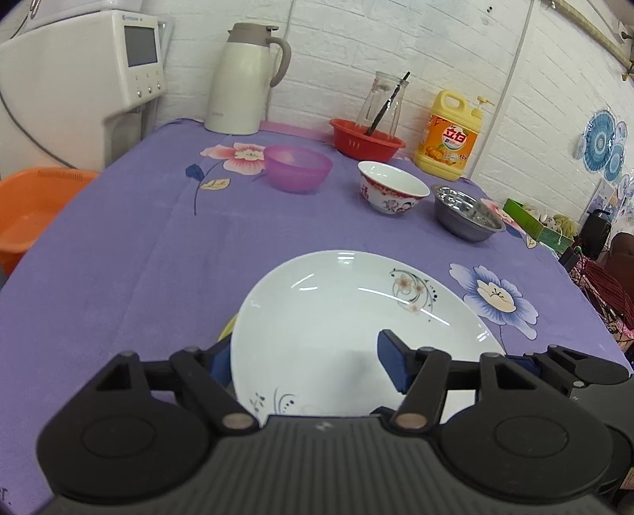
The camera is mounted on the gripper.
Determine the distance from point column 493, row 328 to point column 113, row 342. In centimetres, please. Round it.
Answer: 35 cm or so.
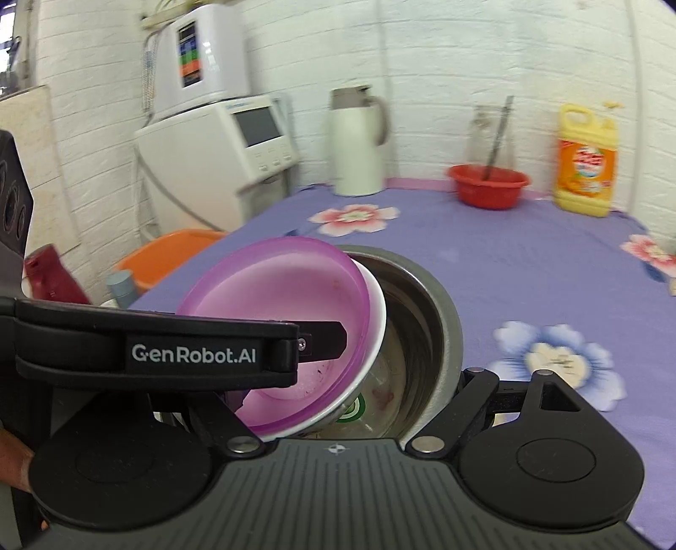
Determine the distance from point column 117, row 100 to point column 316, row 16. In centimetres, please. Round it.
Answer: 70 cm or so.
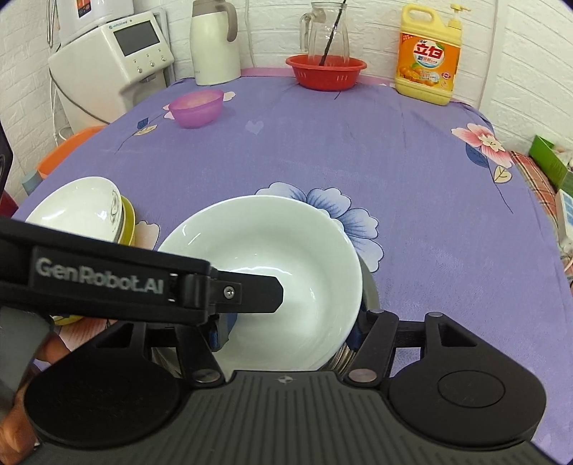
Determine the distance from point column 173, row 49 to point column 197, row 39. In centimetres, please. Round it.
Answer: 24 cm or so.
